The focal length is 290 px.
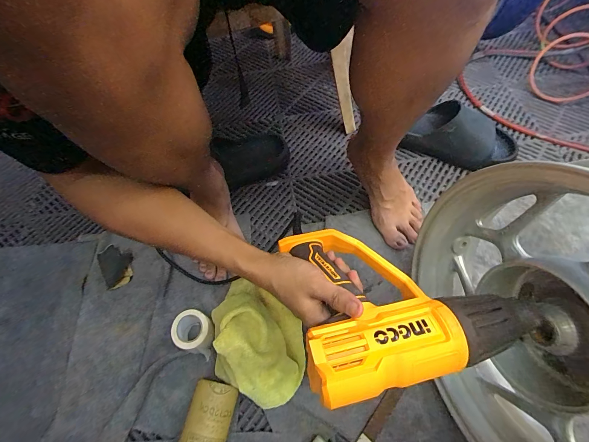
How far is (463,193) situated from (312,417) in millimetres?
390

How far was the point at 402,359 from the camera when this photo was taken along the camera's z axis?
0.264 metres

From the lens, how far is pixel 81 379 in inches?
20.18

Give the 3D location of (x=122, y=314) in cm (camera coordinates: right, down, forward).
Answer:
(-32.4, 17.5, 54.9)

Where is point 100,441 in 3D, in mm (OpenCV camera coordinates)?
(-301, 340, 452)

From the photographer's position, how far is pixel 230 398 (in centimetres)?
43.3

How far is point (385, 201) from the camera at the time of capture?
55.1cm

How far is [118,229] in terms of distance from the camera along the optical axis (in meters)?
0.323

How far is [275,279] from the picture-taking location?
32.7 centimetres

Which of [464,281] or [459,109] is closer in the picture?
[464,281]

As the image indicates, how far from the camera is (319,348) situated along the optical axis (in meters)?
0.261

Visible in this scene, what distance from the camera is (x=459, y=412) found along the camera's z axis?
1.309ft

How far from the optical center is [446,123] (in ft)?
1.989

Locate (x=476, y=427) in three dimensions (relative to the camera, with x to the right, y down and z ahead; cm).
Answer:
(23.7, 26.9, 38.0)

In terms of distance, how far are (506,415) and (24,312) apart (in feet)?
2.803

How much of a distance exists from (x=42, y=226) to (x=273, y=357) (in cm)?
63.6

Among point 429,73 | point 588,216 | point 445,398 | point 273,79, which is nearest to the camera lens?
point 429,73

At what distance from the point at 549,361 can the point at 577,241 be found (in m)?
0.330

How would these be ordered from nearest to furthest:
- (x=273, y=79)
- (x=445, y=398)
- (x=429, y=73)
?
(x=429, y=73) < (x=445, y=398) < (x=273, y=79)

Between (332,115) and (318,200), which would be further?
(332,115)

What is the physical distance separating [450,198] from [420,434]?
0.346 metres

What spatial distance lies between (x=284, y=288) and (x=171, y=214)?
153 millimetres

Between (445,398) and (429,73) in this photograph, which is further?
(445,398)
